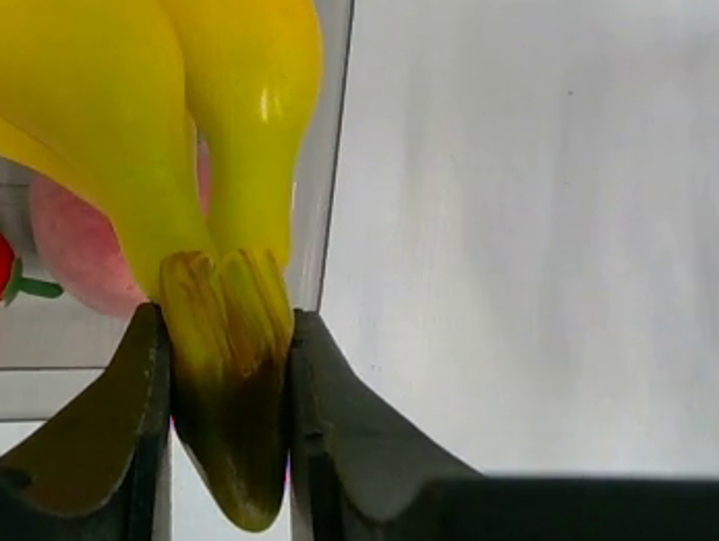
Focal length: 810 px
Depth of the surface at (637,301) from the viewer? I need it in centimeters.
47.1 centimeters
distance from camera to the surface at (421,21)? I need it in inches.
14.9 inches
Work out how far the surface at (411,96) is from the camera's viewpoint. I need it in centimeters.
38.5 centimeters
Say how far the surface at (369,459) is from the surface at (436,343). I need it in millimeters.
340 millimeters
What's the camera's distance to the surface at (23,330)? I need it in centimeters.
31.8 centimeters
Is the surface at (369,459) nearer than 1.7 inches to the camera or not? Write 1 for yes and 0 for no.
0
